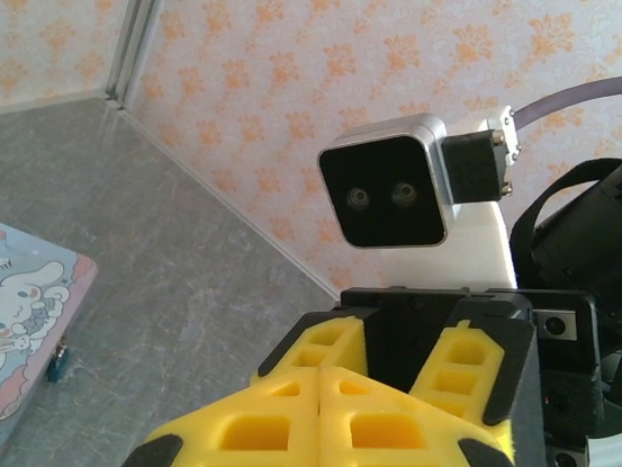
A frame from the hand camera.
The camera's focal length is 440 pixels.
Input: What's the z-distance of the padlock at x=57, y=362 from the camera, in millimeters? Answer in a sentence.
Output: In camera coordinates, the padlock at x=57, y=362 has a depth of 417 mm.
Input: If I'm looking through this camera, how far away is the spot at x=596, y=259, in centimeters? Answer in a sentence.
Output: The spot at x=596, y=259 is at a depth of 19.0 cm.
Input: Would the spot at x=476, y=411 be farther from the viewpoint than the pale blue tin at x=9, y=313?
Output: Nope
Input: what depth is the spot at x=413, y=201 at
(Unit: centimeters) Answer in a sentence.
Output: In camera coordinates, the spot at x=413, y=201 has a depth of 15.1 cm.
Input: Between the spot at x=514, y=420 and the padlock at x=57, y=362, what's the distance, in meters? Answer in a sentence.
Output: The real-world distance between the spot at x=514, y=420 and the padlock at x=57, y=362 is approximately 0.434 m.
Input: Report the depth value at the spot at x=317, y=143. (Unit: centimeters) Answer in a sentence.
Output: The spot at x=317, y=143 has a depth from the camera of 72.2 cm.
